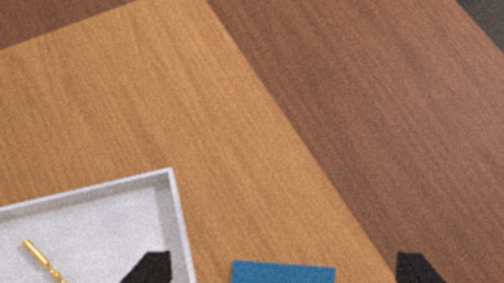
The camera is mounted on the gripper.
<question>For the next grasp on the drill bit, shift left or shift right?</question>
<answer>Left</answer>
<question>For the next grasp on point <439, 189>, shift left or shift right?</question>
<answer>Right</answer>
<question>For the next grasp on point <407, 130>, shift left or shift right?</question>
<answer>Right</answer>
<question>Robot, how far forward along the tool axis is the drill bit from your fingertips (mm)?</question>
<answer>159mm</answer>
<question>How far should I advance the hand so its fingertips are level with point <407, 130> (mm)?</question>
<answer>280mm</answer>
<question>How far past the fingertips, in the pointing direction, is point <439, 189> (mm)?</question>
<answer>238mm</answer>
